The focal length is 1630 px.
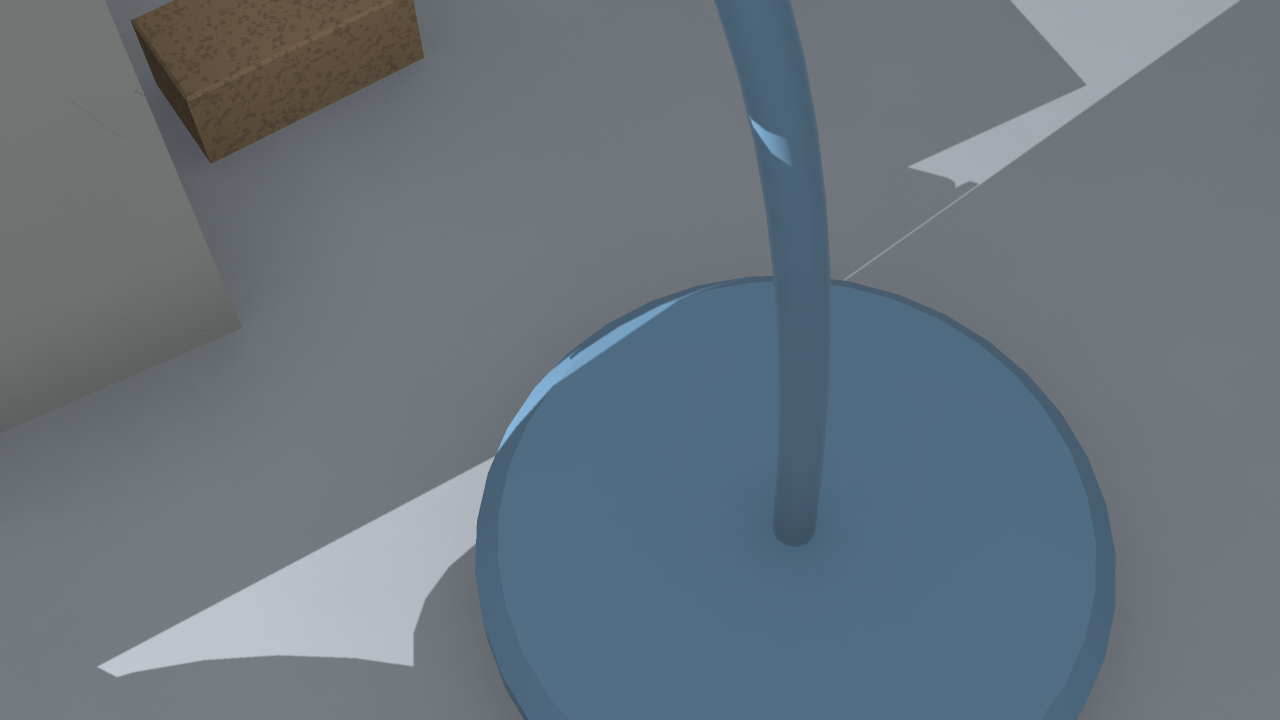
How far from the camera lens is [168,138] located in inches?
15.94

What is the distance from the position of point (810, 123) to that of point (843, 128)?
0.194m

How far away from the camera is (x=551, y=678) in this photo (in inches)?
12.22

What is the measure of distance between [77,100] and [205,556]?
0.101 meters

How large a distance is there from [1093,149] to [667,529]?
15.3cm

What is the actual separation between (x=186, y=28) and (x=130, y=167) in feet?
0.276

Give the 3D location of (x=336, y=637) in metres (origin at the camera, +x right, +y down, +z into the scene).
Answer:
(-0.062, 0.057, 0.335)

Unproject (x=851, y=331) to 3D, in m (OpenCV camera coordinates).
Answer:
(0.045, -0.006, 0.350)

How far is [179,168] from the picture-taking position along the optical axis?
400 mm

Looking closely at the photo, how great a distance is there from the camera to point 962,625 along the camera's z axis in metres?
0.314

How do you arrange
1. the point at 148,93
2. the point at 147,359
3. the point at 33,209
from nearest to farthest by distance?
the point at 33,209
the point at 147,359
the point at 148,93

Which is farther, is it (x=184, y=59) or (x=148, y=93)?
(x=148, y=93)

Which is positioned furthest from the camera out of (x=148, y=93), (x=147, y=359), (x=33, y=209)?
(x=148, y=93)

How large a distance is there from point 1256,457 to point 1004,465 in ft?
0.205

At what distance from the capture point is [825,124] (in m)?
0.403

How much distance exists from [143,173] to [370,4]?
93 mm

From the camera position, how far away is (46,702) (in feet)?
1.078

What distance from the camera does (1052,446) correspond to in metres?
0.335

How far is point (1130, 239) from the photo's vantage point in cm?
38.3

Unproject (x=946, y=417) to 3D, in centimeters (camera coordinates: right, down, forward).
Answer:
(6.4, 1.2, 33.9)

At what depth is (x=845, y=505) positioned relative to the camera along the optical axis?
0.328m

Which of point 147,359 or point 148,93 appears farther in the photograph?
point 148,93
